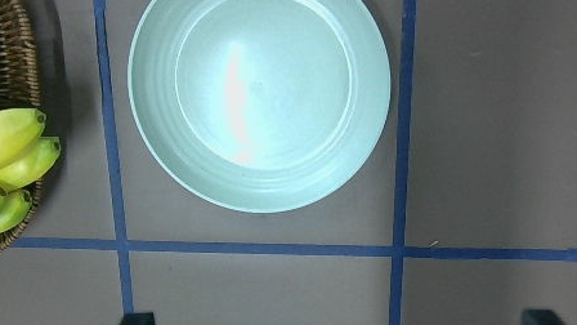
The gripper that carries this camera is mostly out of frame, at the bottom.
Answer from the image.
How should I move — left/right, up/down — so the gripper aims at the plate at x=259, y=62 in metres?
Left by 0.046 metres, up by 0.061 metres
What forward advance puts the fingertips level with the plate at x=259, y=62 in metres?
0.324 metres
